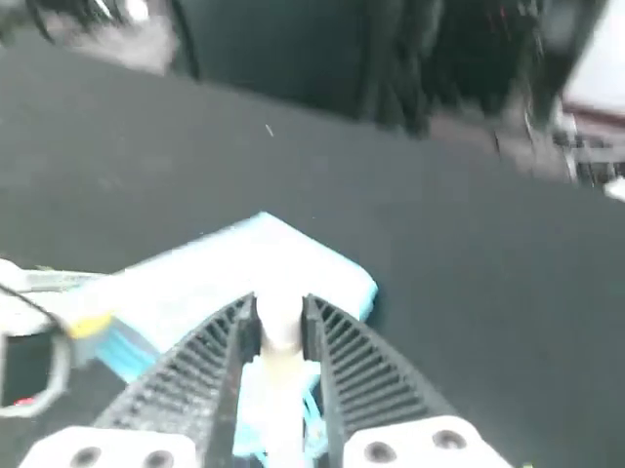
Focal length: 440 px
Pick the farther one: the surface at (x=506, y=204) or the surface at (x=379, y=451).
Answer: The surface at (x=506, y=204)
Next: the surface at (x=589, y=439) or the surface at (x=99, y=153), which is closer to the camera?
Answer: The surface at (x=589, y=439)
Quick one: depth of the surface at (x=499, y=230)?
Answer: Approx. 40.0 cm
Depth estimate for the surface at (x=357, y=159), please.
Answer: Approx. 45.5 cm
